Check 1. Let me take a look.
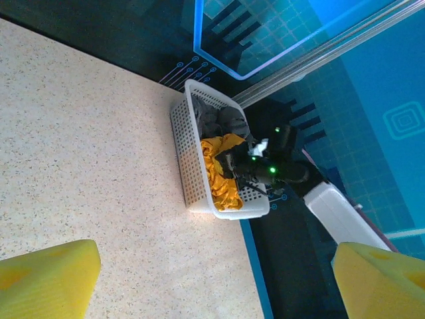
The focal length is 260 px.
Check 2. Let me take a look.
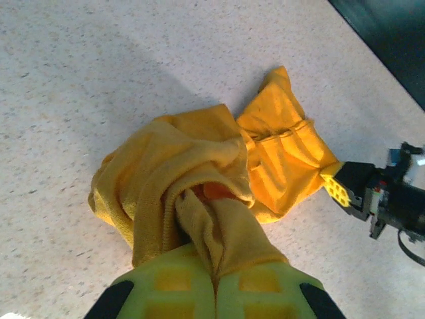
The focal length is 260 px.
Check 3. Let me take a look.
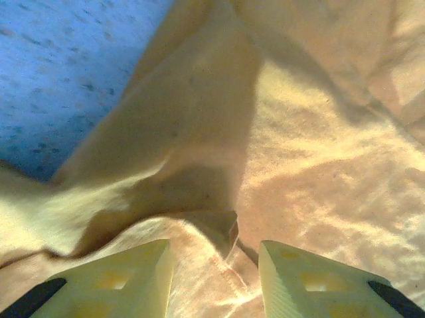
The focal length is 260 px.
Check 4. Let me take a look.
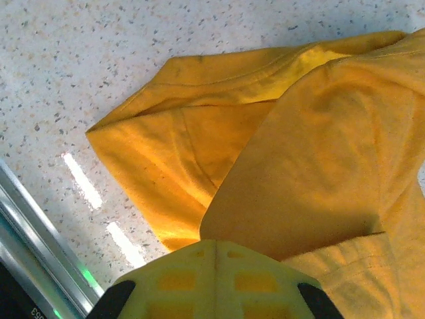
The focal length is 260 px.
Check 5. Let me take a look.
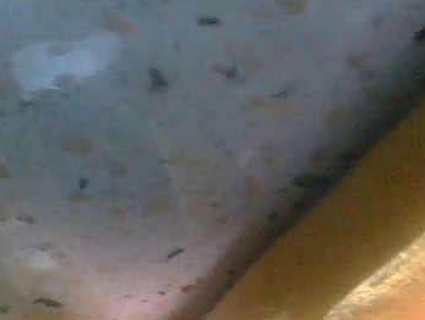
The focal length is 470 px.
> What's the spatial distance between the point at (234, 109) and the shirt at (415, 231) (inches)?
Close to 1.1 in.
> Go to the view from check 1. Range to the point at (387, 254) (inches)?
Around 3.1 in.
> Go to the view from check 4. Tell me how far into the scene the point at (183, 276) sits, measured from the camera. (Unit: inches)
Around 2.8 in.
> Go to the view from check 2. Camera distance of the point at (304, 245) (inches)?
That's 15.5 in.
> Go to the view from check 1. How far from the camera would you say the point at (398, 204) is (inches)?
Looks like 23.0 in.
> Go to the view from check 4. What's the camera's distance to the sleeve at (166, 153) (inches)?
It's roughly 7.0 in from the lens.
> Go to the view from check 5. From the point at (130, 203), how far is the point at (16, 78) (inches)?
It comes to 0.8 in.
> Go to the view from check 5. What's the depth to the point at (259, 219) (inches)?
Close to 2.3 in.
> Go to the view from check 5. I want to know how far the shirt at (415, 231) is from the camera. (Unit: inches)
2.2 in or so.
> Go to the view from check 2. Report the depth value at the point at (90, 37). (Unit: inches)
It's 11.7 in away.
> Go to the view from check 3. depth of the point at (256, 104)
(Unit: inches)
About 5.2 in from the camera.
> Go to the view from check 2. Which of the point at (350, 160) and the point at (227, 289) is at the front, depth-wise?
I'd say the point at (227, 289).
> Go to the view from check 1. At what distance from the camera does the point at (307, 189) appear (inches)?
17.8 in.
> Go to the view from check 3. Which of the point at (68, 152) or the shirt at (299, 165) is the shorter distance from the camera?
I'd say the point at (68, 152).
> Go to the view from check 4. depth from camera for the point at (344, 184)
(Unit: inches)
5.6 in, roughly.
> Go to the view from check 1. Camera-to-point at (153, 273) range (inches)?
Somewhere near 19.0 in.
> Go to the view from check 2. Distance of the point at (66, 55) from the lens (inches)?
Close to 11.1 in.
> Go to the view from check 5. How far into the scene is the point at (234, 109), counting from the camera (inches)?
1.8 in, roughly.
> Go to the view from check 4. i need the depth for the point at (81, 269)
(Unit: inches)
The point at (81, 269) sits about 7.7 in away.
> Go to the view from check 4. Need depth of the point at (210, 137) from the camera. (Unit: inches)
7.5 in or so.
